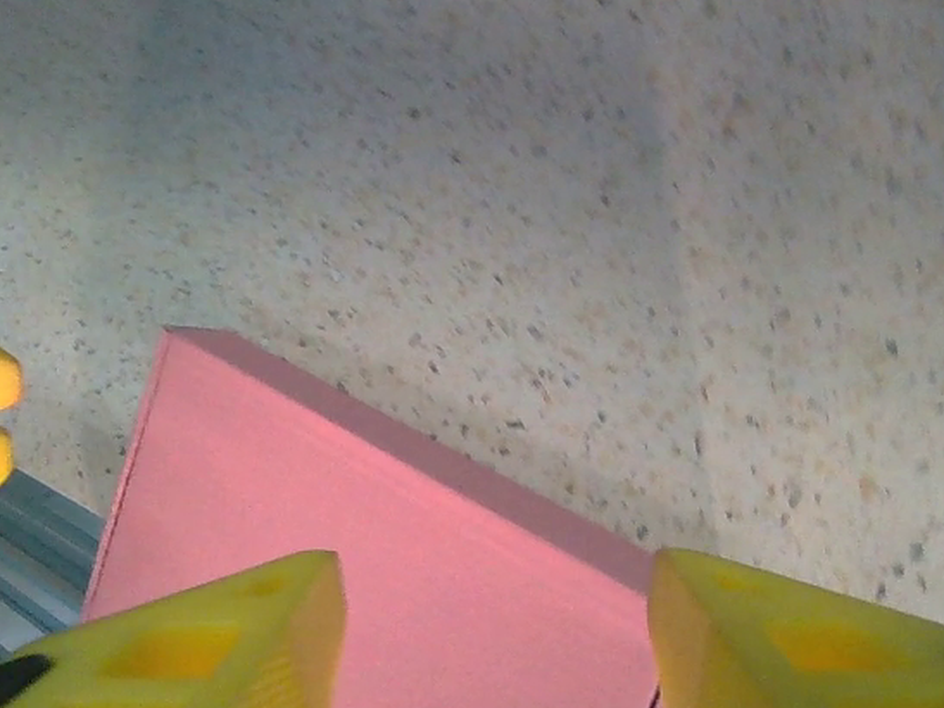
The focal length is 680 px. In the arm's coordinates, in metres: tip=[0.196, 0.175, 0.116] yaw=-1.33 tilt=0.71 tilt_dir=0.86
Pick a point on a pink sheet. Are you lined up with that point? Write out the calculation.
Pink sheet: at (496, 627)
Where the gripper would land, going straight down: (665, 493)
Error right in the picture ≈ -0.039 m
Error up in the picture ≈ -0.034 m
Picture right, in the arm's axes = (cos(yaw), sin(yaw)) = (cos(-1.33), sin(-1.33)) = (0.238, -0.971)
Picture up, in the arm's axes = (-sin(yaw), cos(yaw)) = (0.971, 0.238)
Move = error right * picture right + error up * picture up = -0.039 * (0.238, -0.971) + (-0.034) * (0.971, 0.238) = (-0.042, 0.030) m
Goal = tip + move = (0.196, 0.175) + (-0.042, 0.030) = (0.154, 0.205) m
Length of the move = sqrt((-0.042)^2 + 0.030^2) = 0.052 m
Lined up (within 0.02 m)? 0.052 >= 0.02, so no
